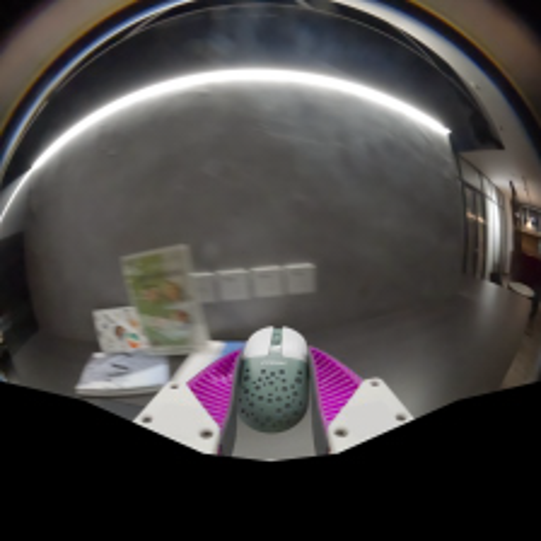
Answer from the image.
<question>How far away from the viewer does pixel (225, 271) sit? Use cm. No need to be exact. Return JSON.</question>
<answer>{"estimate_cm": 62}</answer>
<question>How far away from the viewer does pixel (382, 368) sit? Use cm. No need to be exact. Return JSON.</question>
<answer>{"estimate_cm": 45}</answer>
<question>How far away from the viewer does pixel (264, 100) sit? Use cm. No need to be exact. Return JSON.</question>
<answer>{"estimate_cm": 54}</answer>
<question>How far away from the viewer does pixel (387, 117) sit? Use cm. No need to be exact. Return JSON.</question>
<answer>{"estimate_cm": 61}</answer>
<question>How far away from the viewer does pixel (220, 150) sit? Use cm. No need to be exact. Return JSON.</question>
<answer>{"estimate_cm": 56}</answer>
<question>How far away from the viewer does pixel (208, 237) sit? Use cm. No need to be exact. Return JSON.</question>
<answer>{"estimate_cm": 60}</answer>
